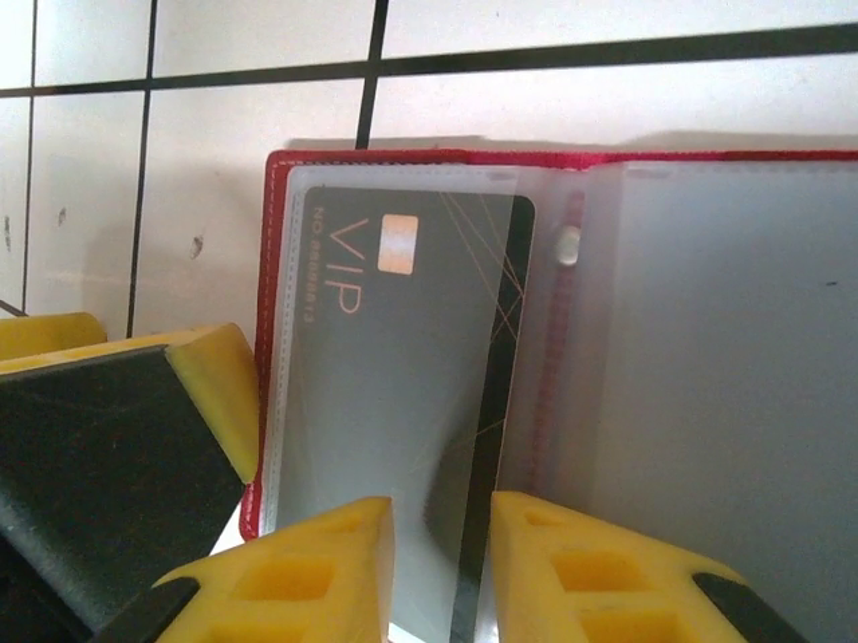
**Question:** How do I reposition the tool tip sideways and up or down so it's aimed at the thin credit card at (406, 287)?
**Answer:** 0.6cm left, then 3.4cm up

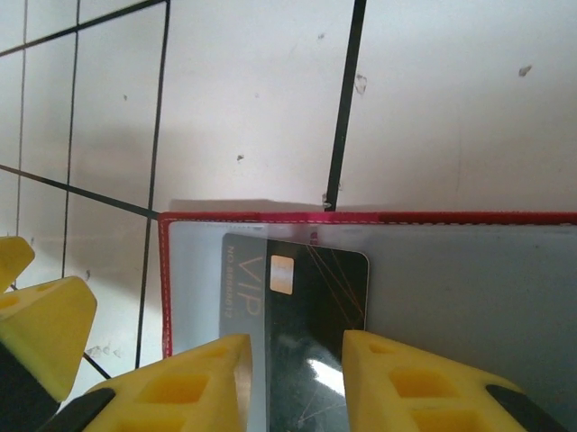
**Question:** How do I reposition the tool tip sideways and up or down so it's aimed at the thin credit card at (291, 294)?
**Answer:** 0.1cm left, then 0.0cm up

